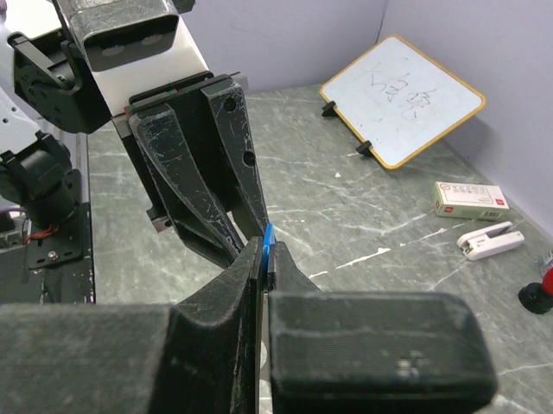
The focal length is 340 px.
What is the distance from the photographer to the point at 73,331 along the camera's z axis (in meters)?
0.032

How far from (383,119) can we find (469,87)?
0.161 m

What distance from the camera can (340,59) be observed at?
0.885m

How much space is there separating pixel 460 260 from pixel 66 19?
0.566m

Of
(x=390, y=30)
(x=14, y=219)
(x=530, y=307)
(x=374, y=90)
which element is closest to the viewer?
(x=530, y=307)

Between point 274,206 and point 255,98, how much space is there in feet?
1.133

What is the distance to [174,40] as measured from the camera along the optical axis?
0.555 ft

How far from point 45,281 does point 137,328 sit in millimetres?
539

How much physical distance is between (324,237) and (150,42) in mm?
431

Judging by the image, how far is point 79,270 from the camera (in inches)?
18.92

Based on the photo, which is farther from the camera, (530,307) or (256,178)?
(530,307)

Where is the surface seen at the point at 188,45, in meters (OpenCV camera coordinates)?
(-0.052, -0.088, 0.186)

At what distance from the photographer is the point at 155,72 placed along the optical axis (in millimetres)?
183

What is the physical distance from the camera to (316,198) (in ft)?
1.982

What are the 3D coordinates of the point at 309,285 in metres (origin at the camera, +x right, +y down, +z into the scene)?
(0.007, 0.022, 0.091)

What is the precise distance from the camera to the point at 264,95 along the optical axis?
827 mm

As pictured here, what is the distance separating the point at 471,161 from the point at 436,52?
0.815 feet

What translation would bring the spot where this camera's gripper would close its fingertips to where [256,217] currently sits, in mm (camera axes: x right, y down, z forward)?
(-13, -9, 52)

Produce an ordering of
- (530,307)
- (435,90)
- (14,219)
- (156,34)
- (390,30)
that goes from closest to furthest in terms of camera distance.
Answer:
1. (156,34)
2. (530,307)
3. (14,219)
4. (435,90)
5. (390,30)

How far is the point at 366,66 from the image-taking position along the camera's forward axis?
76.1cm

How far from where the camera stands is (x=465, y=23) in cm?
65.0

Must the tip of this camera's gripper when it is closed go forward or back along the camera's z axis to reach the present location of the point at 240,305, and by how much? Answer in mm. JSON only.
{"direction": "back", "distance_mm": 76}

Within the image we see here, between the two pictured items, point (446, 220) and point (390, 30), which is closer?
point (446, 220)

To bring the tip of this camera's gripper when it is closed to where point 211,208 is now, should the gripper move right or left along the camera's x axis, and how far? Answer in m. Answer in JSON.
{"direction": "left", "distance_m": 0.037}

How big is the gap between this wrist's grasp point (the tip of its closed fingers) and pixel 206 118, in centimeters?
8.9

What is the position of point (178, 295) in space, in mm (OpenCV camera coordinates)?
(-144, 125, 467)

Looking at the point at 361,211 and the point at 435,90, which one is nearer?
the point at 361,211
